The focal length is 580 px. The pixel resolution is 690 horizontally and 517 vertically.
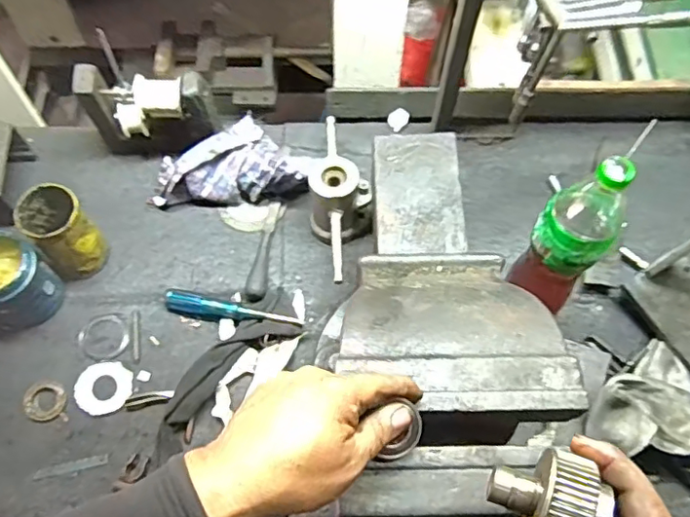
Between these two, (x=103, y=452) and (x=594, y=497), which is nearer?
(x=594, y=497)

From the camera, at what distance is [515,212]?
2.785 feet

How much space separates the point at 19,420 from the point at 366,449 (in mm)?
548

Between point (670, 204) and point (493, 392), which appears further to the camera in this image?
point (670, 204)

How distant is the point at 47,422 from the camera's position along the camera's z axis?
2.313 feet

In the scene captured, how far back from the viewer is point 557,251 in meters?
0.62

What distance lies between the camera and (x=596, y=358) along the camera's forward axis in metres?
0.70

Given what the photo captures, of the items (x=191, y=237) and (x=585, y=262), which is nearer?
(x=585, y=262)

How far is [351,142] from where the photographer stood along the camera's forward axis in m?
0.89

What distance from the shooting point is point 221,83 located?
1114mm

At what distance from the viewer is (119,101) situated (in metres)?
0.80

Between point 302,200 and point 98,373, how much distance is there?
371mm

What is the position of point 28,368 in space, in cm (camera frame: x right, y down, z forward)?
(-41.1, 14.5, 73.9)

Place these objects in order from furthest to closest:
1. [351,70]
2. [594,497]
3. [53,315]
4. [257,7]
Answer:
1. [257,7]
2. [351,70]
3. [53,315]
4. [594,497]

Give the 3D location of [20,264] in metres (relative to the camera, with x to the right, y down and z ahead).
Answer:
(-0.387, 0.010, 0.694)

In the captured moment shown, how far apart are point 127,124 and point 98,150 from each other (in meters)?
0.12

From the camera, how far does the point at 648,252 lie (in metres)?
0.83

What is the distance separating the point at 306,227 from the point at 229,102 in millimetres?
395

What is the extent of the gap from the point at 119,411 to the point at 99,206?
308 mm

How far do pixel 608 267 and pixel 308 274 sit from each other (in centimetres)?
40.0

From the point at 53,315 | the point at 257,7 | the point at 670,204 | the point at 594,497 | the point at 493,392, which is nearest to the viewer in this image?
the point at 594,497

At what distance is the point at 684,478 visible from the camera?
0.68 m

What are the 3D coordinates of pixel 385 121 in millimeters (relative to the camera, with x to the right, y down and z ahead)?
(61, -203, 916)
